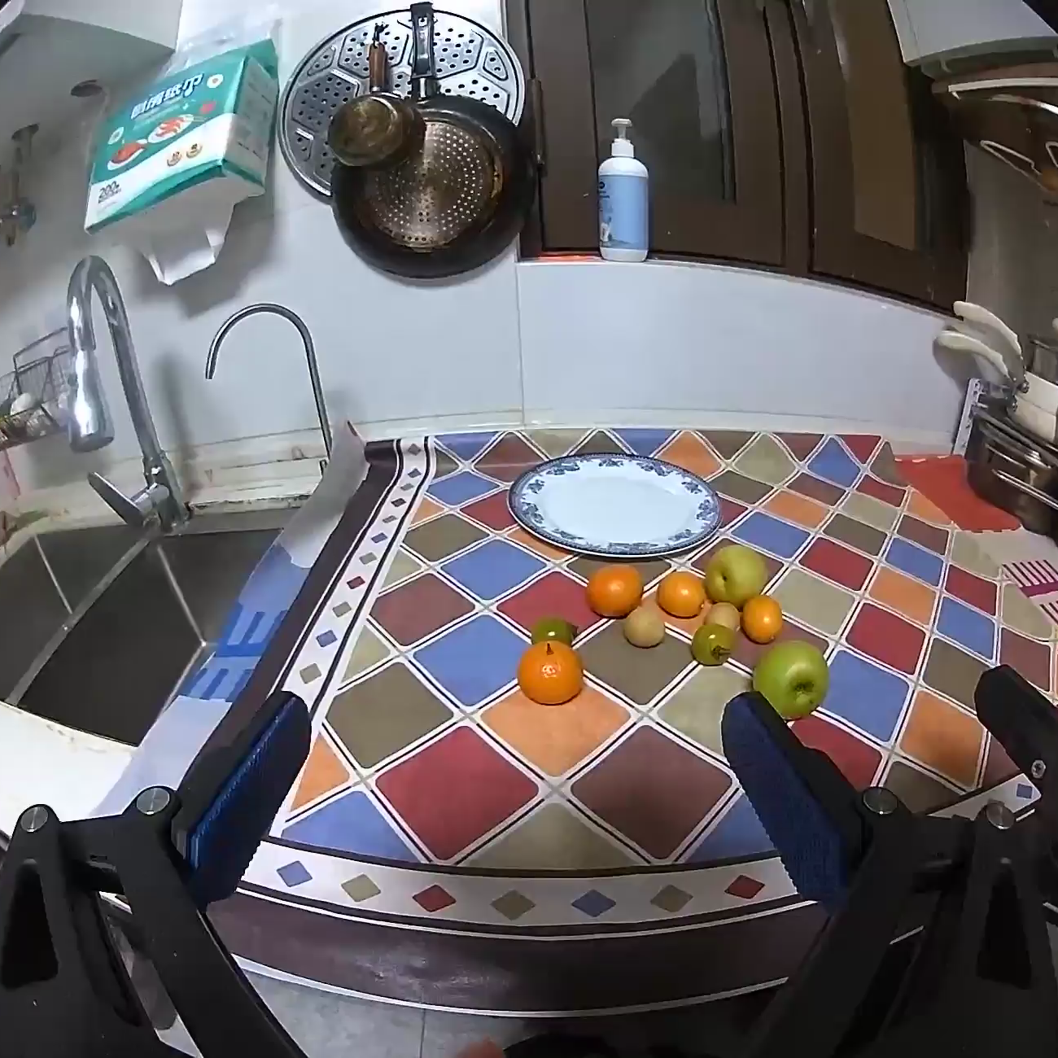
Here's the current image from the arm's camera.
**Question:** Along the image's horizontal, which way should someone push the orange near (551, 674) to move it toward the green apple near (790, 674), left or right?
**Answer:** right

**Question:** Would the claim 'the green apple near (790, 674) sits to the left of the orange near (551, 674) from the camera's view' be a mistake?
**Answer:** yes

